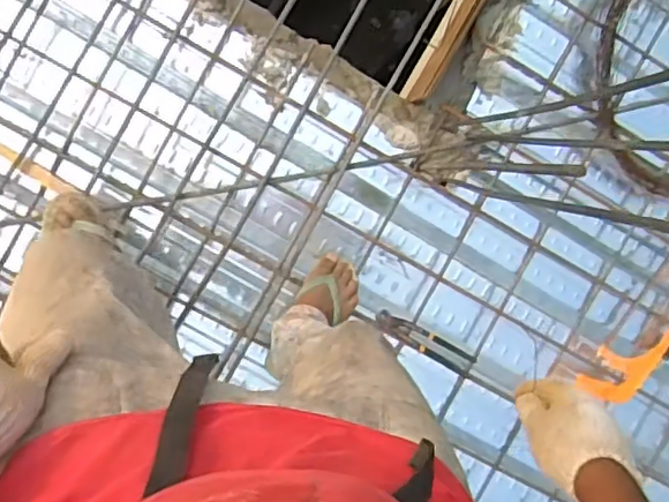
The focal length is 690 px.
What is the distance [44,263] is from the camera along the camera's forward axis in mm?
717

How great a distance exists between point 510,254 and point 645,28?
1.911 feet

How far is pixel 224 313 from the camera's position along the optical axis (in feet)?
4.652

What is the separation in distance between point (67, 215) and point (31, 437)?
0.777 meters

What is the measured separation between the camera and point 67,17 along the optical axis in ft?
4.344

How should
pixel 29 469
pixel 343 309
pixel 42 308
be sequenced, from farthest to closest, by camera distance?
pixel 343 309
pixel 42 308
pixel 29 469

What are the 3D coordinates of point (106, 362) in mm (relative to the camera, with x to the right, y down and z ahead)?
(-188, 92, 589)

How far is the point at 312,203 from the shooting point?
55.15 inches

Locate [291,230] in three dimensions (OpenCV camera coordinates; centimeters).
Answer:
(-8.6, -4.4, 141.9)

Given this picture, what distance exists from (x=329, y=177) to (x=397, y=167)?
140 mm

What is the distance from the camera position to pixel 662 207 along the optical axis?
147.7 centimetres

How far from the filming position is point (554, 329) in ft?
4.894

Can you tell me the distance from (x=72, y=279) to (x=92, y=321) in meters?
0.064

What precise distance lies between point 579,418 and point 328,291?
2.572ft

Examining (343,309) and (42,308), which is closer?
(42,308)

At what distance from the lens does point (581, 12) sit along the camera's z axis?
4.588 ft

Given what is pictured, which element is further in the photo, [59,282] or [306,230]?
[306,230]

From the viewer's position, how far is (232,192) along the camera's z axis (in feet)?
4.528

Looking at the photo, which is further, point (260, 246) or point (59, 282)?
point (260, 246)

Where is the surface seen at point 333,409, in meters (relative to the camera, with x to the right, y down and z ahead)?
(0.001, 0.142, 0.632)

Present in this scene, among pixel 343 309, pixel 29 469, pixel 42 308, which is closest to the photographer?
pixel 29 469

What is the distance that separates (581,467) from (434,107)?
0.990m

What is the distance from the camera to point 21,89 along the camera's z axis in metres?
1.335
